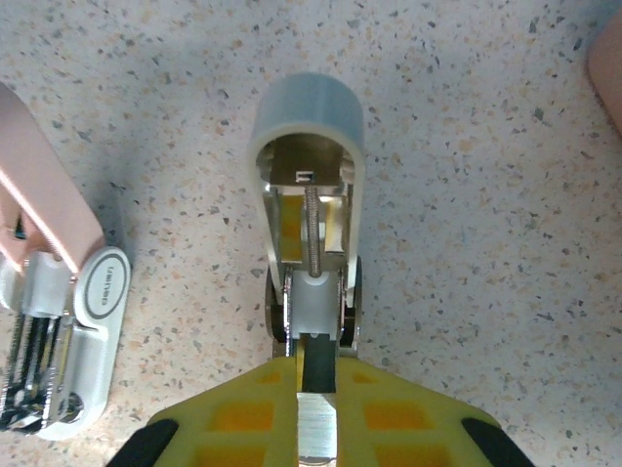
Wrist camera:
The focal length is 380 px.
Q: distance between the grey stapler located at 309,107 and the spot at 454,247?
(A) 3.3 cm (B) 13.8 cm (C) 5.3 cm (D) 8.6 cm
D
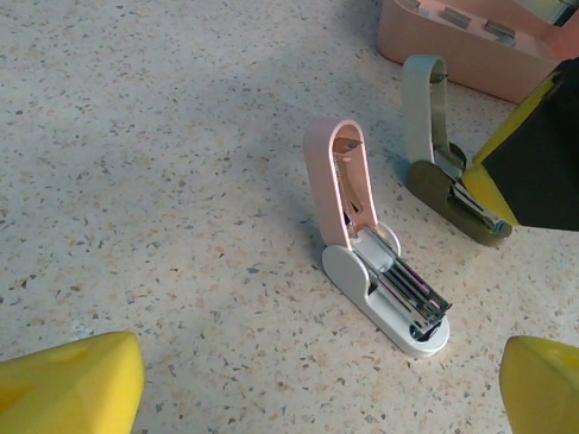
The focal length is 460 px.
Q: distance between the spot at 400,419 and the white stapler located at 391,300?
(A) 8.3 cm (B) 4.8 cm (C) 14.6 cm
B
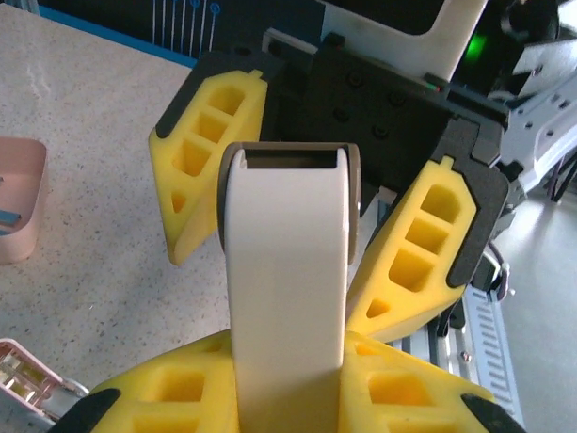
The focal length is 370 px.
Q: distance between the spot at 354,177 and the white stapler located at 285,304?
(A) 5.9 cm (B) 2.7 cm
B
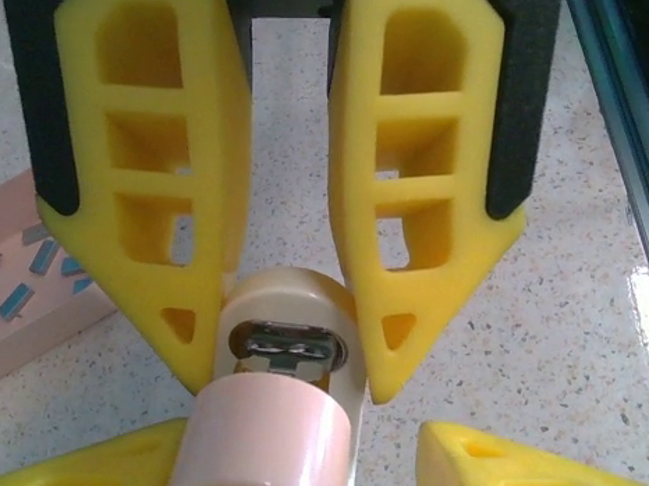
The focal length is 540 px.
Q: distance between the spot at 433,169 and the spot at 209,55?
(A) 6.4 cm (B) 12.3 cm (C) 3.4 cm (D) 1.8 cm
C
